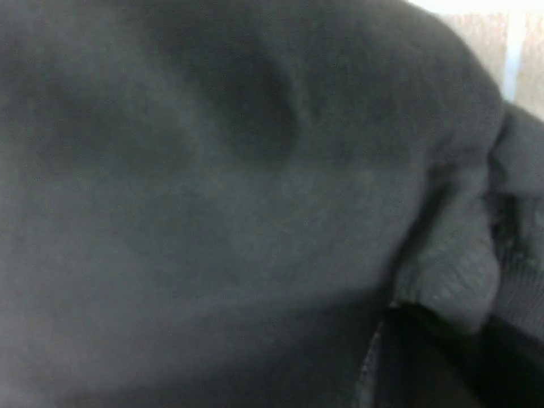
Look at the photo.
1. From the camera, how far is the spot at pixel (439, 96)?
10.0 cm
2. How far is the spot at pixel (161, 307) from the spot at pixel (439, 96)?
7.1 cm
3. How far away from the viewer does the spot at pixel (161, 307) sit?
11.0 cm
4. Tell me how far into the scene the spot at pixel (488, 300) sits, measured from the camera.
10.2 cm
5. Estimate how far from the lens the spot at pixel (497, 156) is.
10.4 cm
6. Can you tell how far the spot at pixel (384, 131) is from the camera?
10.1 cm
7. distance from camera to the spot at pixel (510, 246)?
10.8 cm
8. From where this photo was taken, how far away is the spot at pixel (220, 117)?
9.9 cm
